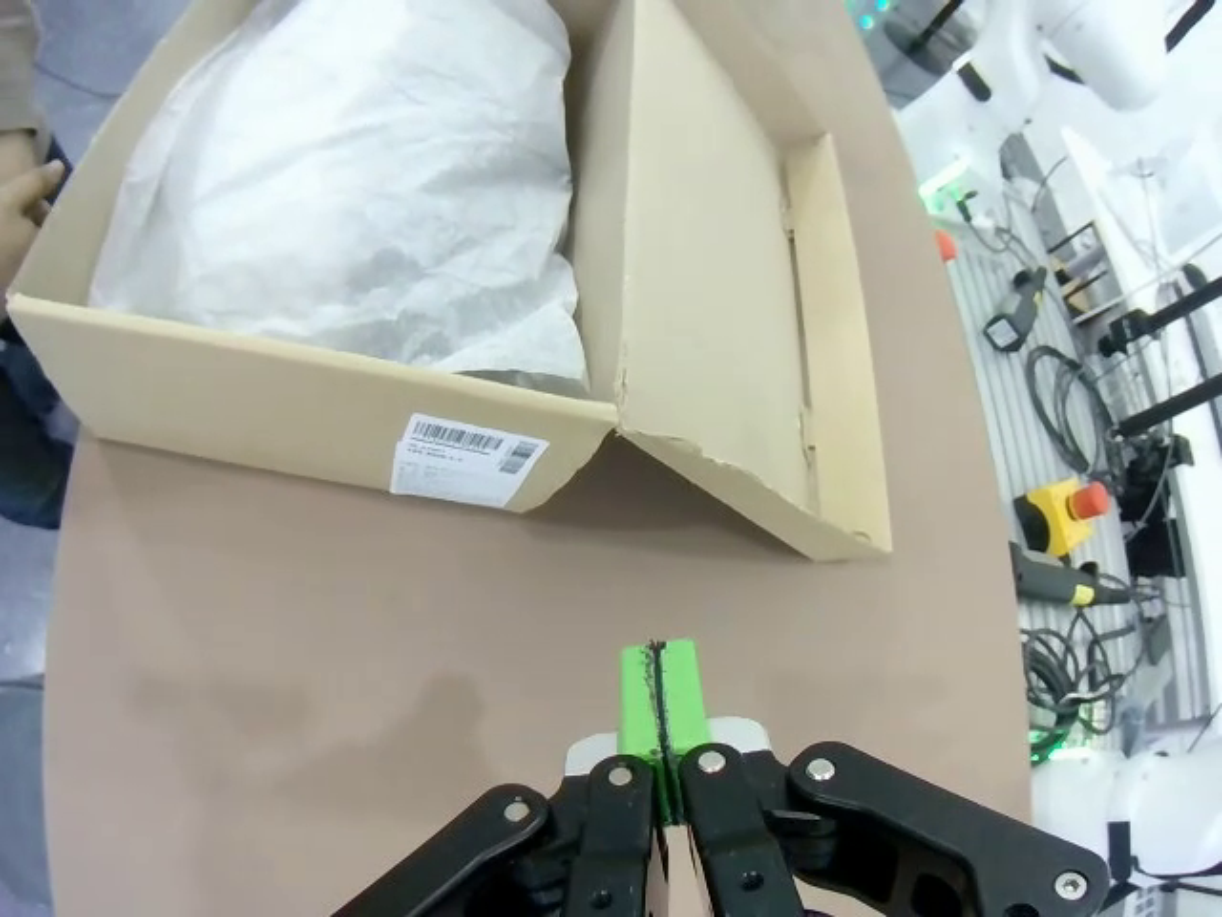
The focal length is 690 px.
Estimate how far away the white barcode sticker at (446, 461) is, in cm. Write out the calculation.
Physical span: about 5.1 cm
Endpoints: (396, 451), (526, 477)
Span in the image = sqrt((526 - 396)^2 + (477 - 451)^2) = 133 px
Depth = focal length * physical span / span in the image = 690 * 5.1 / 133 = 26.5 cm
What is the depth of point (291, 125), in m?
0.24
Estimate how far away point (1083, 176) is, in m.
0.93
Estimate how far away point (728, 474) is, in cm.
26.5
